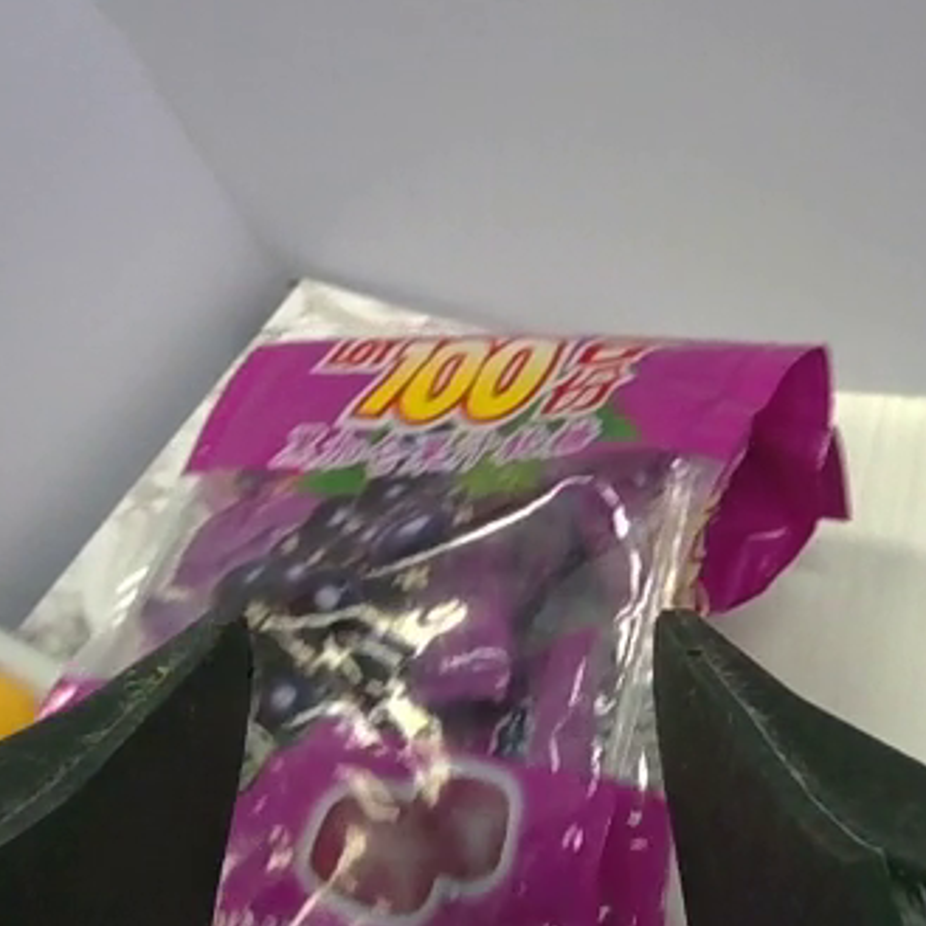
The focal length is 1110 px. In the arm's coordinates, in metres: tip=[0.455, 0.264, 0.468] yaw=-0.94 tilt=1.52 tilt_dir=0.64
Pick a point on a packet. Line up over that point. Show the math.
Packet: pixel (406, 451)
Where the gripper would land: (610, 872)
Offset right in the image ≈ -0.019 m
Offset up in the image ≈ 0.060 m
Image right, in the arm's axes = (cos(yaw), sin(yaw)) = (cos(-0.94), sin(-0.94)) = (0.590, -0.808)
Image up, in the arm's axes = (-sin(yaw), cos(yaw)) = (0.808, 0.590)
Move = offset right × image right + offset up × image up = -0.019 × (0.590, -0.808) + 0.060 × (0.808, 0.590) = (0.037, 0.051) m
Target = tip + move = (0.455, 0.264) + (0.037, 0.051) = (0.492, 0.315) m
Length of the move = √(0.037² + 0.051²) = 0.063 m
Lined up already (within 0.02 m)? 0.063 ≥ 0.02, so no
